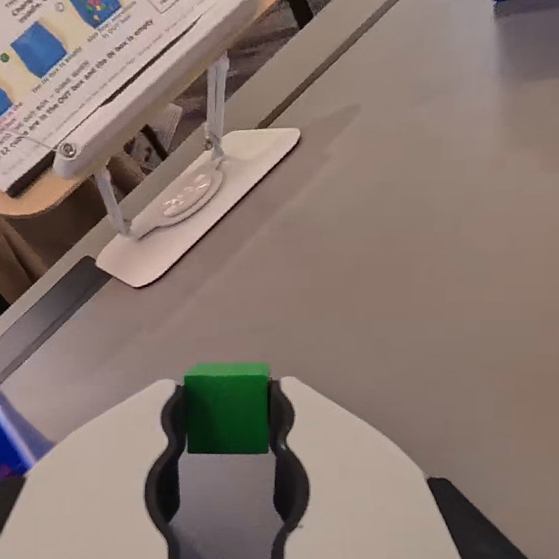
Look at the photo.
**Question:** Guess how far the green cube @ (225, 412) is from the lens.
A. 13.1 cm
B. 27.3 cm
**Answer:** A

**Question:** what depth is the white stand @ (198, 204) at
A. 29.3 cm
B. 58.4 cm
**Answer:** B

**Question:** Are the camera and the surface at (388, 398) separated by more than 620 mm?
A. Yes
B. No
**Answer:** B

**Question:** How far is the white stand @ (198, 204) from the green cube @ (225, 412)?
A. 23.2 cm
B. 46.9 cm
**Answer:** B

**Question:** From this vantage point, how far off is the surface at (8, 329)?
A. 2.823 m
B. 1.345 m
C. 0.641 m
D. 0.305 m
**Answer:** C

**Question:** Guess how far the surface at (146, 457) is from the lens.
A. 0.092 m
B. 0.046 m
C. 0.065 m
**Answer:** A

